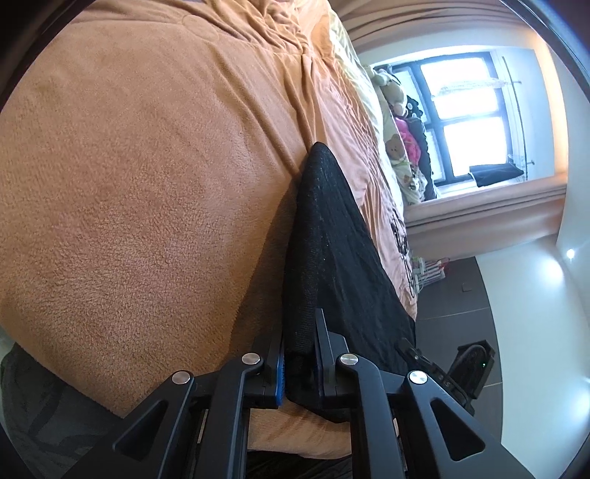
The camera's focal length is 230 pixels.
Order the surface at (263, 71) and the surface at (255, 325) by distance to the camera: which is closest? Answer in a sentence. -> Between the surface at (255, 325) and the surface at (263, 71), the nearer to the camera turns out to be the surface at (255, 325).
What's the range from the camera to the surface at (419, 103)? Measure in centimetres. A rough figure will do. Answer in a sentence. -> In camera coordinates, the surface at (419, 103) has a depth of 170 cm.
From this vantage point, how far off is the surface at (434, 151)? Measure in centimetres. A rough figure will do. Answer in a sentence. -> From where the picture was taken, the surface at (434, 151) is about 206 cm away.
Give me the range from the camera to the surface at (133, 255). Measure in centimetres. A rough figure will do. Answer in a sentence. -> In camera coordinates, the surface at (133, 255) has a depth of 9 cm.
please estimate depth for the surface at (384, 388)
Measure in centimetres. A rough figure will do. Answer in a sentence. -> The surface at (384, 388) has a depth from the camera of 6 cm.
Can you tell how far the surface at (483, 291) is from the camera? Measure in centimetres. A rough figure will do. Answer in a sentence. -> In this image, the depth of the surface at (483, 291) is roughly 154 cm.
